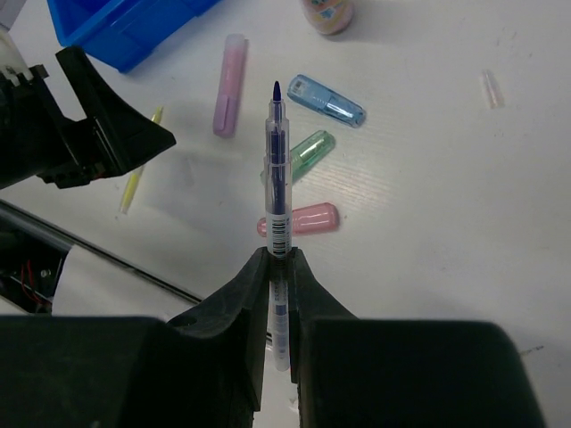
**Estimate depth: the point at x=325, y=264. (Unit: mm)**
Roughly 348 millimeters from the viewpoint.

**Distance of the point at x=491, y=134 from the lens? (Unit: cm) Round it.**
It's roughly 30 centimeters from the lens.

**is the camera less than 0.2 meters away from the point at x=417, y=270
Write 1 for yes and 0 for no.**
0

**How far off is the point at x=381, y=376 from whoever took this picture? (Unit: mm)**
Depth: 31 millimeters.

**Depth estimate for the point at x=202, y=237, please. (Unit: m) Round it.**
The camera is 0.40 meters from the point at x=202, y=237.

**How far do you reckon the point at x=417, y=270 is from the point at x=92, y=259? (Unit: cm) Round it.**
That's roughly 40 centimeters.

